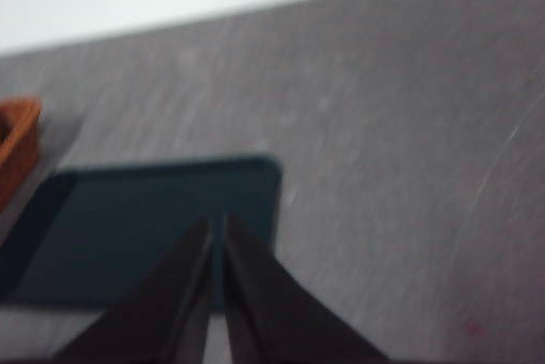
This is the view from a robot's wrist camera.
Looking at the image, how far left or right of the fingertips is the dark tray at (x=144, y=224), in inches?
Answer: left by 2.6 inches
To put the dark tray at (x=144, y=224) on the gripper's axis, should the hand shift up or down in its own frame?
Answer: down
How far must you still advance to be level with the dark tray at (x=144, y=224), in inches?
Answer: about 10.7 inches
